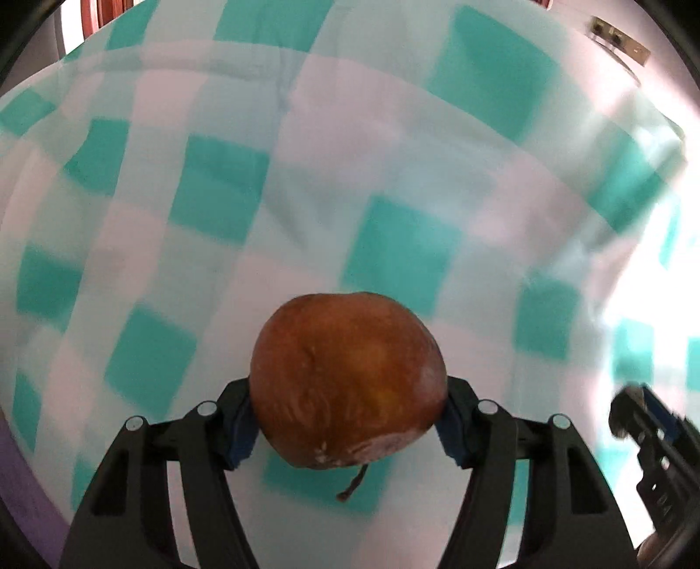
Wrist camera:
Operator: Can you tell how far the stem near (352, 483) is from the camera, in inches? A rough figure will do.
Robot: 4
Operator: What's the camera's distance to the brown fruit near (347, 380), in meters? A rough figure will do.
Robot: 0.07
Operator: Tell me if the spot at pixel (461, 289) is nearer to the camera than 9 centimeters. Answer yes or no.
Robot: No.
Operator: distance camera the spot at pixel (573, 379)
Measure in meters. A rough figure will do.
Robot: 0.13
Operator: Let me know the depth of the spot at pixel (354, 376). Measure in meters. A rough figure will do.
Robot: 0.07
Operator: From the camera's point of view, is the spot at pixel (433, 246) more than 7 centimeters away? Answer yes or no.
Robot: Yes.
